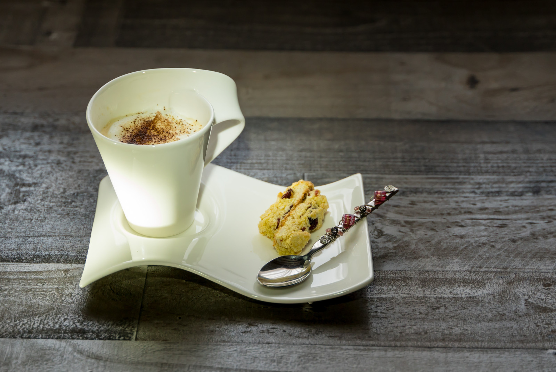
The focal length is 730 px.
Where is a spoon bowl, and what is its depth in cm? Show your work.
Position in the image: (285, 271)
Endpoints: (257, 279), (310, 264)
Apparent span = √((310 − 257)² + (279 − 264)²) = 55 px
Physical span ≈ 3.9 cm
Depth = focal length × physical span ÷ apparent span = 730 × 3.9 ÷ 55 = 51.8 cm
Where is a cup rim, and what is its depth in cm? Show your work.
Position in the image: (158, 145)
Endpoints: (86, 111), (213, 112)
Apparent span = √((213 − 86)² + (112 − 111)²) = 127 px
Physical span ≈ 8.6 cm
Depth = focal length × physical span ÷ apparent span = 730 × 8.6 ÷ 127 = 49.4 cm
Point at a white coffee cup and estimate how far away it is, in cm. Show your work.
Position in the image: (169, 163)
Endpoints: (138, 232), (186, 68)
Apparent span = √((186 − 138)² + (232 − 68)²) = 171 px
Physical span ≈ 12.2 cm
Depth = focal length × physical span ÷ apparent span = 730 × 12.2 ÷ 171 = 52.1 cm
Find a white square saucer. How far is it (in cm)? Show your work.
Position in the image: (235, 240)
Endpoints: (90, 235), (368, 246)
Apparent span = √((368 − 90)² + (246 − 235)²) = 278 px
Physical span ≈ 20.3 cm
Depth = focal length × physical span ÷ apparent span = 730 × 20.3 ÷ 278 = 53.3 cm
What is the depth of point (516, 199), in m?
0.648
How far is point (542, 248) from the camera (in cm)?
59.7
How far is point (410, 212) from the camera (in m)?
0.630
